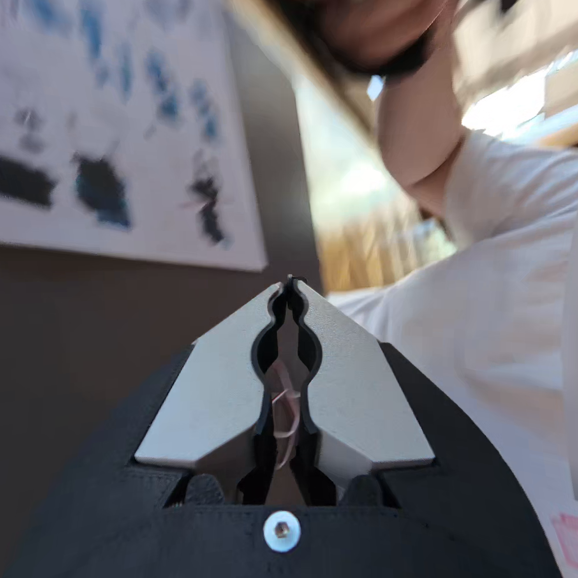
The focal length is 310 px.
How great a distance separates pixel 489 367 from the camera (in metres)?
0.304

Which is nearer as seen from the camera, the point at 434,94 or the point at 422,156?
the point at 434,94

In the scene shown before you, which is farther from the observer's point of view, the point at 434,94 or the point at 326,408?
the point at 434,94

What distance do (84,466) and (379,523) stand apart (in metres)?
0.058

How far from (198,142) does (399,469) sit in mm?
282

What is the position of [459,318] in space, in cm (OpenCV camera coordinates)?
(18.9, 3.4, 34.3)

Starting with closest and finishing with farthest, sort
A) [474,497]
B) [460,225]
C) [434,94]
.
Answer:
[474,497] → [434,94] → [460,225]

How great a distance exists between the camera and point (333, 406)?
7.4 centimetres

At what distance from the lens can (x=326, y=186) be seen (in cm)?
304.5

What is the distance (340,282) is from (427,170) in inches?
95.65

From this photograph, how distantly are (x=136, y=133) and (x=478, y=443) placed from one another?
25.9cm

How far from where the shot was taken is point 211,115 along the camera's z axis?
0.979ft

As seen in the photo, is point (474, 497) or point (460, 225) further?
point (460, 225)

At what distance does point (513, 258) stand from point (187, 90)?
13.48 inches

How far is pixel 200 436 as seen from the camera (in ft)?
0.220

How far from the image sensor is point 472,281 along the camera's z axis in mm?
348

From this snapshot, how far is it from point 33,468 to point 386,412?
0.526 ft

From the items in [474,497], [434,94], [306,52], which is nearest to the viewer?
[474,497]

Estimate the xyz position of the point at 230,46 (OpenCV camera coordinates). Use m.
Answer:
(-0.061, -0.251, 0.352)

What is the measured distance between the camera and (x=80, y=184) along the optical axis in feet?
0.611

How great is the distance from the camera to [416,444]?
0.064 metres

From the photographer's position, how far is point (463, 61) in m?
3.927

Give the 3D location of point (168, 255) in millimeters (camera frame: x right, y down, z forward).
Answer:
(-84, -22, 221)
